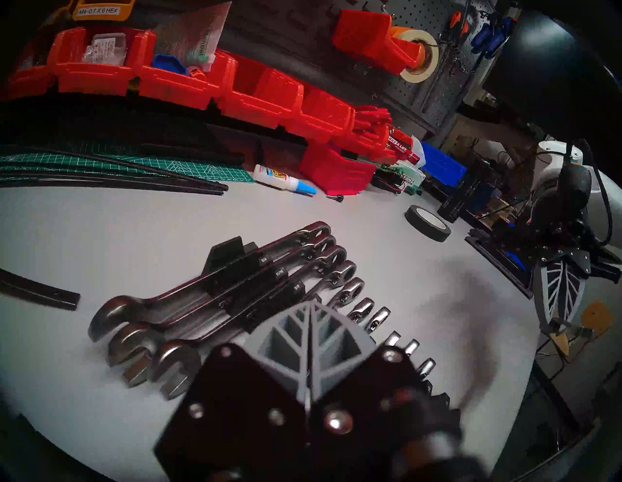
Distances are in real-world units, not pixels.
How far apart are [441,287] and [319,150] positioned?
0.314 metres

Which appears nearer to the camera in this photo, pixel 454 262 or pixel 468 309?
pixel 468 309

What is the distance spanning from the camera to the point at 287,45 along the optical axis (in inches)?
16.19

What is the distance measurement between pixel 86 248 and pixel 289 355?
0.626 feet

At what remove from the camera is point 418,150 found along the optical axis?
0.739m

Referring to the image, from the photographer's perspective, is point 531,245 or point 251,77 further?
point 251,77

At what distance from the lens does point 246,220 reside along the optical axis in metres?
0.279

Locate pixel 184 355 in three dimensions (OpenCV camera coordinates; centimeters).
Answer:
(-6.5, 5.9, 11.4)

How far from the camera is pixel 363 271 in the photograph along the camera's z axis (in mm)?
296

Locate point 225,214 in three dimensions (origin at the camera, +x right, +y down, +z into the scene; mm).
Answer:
(-98, -31, 271)

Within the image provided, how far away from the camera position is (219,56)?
0.849 feet

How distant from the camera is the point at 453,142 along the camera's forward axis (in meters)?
1.061

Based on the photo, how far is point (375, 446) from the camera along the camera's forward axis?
45 millimetres

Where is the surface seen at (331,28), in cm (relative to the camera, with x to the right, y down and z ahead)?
(4.4, -43.6, 42.0)

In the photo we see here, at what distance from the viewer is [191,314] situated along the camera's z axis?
0.140 metres

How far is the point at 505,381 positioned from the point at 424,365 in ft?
0.490

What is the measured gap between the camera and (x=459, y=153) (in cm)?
113.6

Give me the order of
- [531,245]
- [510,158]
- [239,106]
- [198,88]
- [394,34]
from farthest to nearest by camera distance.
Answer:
[510,158] > [394,34] > [239,106] > [198,88] > [531,245]

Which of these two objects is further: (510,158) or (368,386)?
(510,158)

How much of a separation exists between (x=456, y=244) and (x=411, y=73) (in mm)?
412

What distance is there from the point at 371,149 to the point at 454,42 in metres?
0.479

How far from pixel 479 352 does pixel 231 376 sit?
0.316m

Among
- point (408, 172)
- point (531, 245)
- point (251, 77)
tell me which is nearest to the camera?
point (531, 245)
